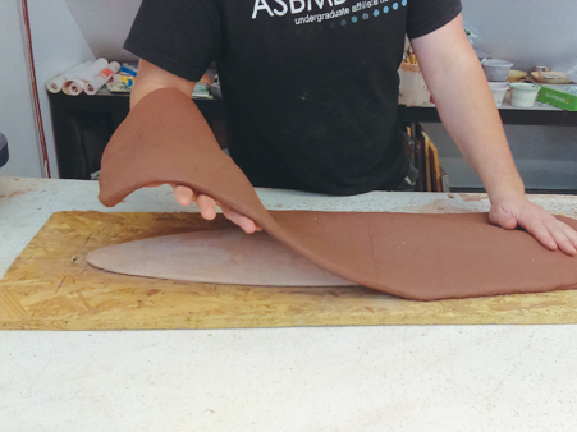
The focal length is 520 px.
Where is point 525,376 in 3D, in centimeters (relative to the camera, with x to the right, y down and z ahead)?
(35, 23, 73)

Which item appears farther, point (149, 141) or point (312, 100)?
point (312, 100)

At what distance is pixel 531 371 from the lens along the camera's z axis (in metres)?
0.74

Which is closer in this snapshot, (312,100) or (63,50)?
(312,100)

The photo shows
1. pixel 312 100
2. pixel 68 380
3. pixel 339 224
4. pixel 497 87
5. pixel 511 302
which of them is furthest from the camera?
pixel 497 87

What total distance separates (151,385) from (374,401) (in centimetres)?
31

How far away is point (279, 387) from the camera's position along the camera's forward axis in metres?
0.72

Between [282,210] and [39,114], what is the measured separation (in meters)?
1.53

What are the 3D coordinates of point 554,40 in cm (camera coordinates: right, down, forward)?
(134, -88, 251)

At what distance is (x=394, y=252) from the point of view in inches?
38.0

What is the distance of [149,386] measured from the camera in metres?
0.73

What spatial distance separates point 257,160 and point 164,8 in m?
0.49

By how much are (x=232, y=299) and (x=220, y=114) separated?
1.65 meters

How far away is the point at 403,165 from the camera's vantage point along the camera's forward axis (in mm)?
1540

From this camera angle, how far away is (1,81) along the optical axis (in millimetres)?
1928

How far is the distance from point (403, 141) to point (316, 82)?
444 millimetres

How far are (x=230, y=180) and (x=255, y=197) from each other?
0.19ft

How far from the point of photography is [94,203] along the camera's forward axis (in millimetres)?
1312

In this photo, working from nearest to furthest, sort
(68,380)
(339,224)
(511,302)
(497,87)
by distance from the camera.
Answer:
(68,380), (511,302), (339,224), (497,87)

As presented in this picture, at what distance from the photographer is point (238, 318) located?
33.2 inches

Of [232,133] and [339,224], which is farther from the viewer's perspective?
[232,133]

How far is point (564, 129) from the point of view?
3.05 meters

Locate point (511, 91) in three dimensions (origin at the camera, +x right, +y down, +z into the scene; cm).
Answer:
(107, -60, 242)
